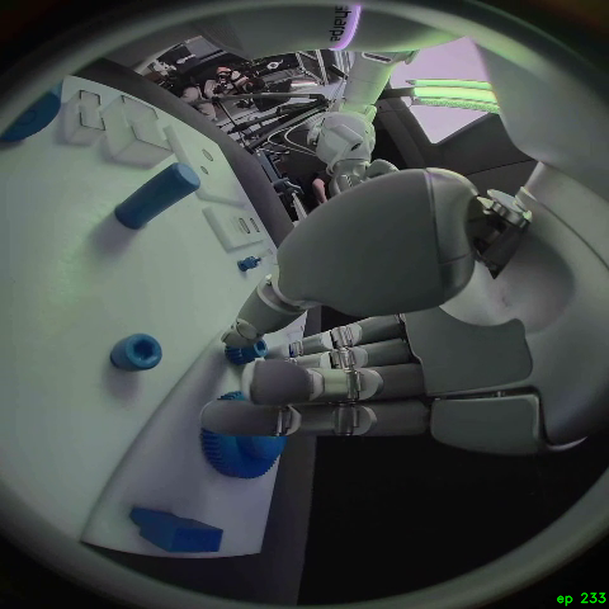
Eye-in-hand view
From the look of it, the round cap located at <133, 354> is 0.046 metres from the camera.
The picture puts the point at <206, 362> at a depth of 0.100 metres.
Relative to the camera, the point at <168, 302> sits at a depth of 0.085 metres.
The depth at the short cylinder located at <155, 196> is 0.057 metres.
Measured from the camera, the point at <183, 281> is 0.100 metres away.
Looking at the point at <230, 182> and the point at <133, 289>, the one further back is the point at <230, 182>.
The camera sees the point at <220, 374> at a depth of 0.106 metres.
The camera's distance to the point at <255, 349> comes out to 0.118 metres.
